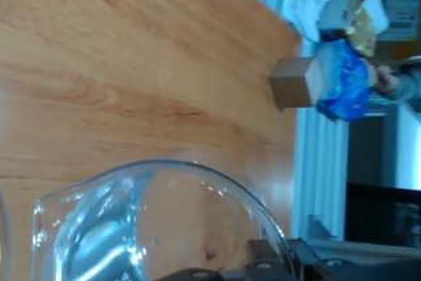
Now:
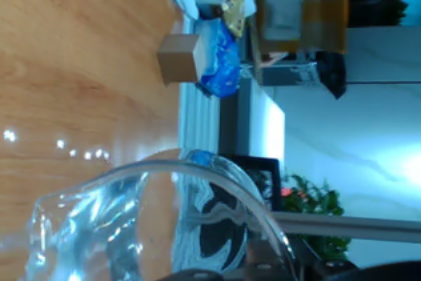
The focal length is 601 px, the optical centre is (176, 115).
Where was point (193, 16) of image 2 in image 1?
[313, 39]
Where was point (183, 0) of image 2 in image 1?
[301, 23]
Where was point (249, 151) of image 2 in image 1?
[396, 182]
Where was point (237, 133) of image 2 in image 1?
[382, 164]
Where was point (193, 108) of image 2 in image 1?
[315, 134]
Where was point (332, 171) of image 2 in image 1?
out of view
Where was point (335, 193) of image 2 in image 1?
out of view
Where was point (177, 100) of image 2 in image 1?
[294, 126]
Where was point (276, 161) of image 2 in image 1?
out of view
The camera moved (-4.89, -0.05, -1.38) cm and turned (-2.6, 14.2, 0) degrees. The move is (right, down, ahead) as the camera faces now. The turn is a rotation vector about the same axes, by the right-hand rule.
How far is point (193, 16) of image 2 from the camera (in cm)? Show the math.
In image 1: (313, 39)
Lens distortion: small
Without the rotation = (313, 39) rotated by (2.6, -14.2, 0) degrees = (162, 13)
Disparity in x = 162 − 193 = -31 px
Pixels from centre = 162 − 176 = -14 px
Depth = (focal length × move right − pixels from centre × move ahead) / disparity = (601 × (-4.89) − (-14) × (-1.38)) / (-31) = (-2938.89 − 19.32) / (-31) = -2958.21 / (-31) = 95.4 cm
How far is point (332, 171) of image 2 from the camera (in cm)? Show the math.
In image 1: out of view, so can't triangulate
Depth ≈ 371.5 cm
